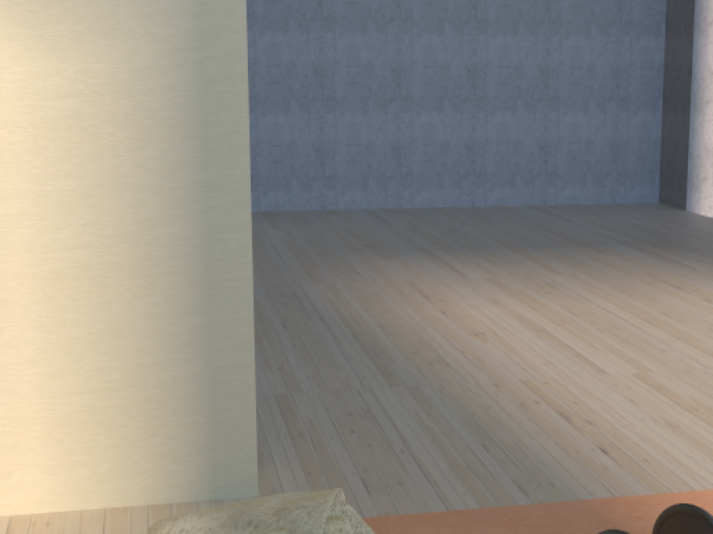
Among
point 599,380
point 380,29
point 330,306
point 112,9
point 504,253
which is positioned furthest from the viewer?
point 380,29

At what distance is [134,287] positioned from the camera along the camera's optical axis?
2.66 metres

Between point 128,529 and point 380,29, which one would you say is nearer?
point 128,529

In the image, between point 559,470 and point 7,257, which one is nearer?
point 7,257

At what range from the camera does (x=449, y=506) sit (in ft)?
8.84

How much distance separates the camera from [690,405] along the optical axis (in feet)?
11.3

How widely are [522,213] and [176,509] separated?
17.7 ft

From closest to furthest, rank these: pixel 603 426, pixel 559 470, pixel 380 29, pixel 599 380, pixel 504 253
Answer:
pixel 559 470 < pixel 603 426 < pixel 599 380 < pixel 504 253 < pixel 380 29

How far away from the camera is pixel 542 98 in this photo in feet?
26.8

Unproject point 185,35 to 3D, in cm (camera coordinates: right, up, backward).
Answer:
(-35, 48, -260)

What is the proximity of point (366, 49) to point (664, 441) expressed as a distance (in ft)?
17.0

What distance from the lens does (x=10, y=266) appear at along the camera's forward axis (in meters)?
2.61

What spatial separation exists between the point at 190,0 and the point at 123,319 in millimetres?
681

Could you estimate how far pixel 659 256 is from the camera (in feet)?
20.0

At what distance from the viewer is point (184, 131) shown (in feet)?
8.62

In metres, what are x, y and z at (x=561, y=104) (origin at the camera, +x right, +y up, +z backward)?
(1.37, 1.08, -8.18)

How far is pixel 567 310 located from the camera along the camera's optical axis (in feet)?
15.7

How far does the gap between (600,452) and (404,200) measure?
516 cm

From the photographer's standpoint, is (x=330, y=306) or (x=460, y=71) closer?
(x=330, y=306)

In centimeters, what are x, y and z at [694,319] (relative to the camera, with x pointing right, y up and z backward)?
(128, -20, -461)

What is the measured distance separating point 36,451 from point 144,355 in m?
0.30

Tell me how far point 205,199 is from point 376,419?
0.98 metres

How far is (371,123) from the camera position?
26.2 ft
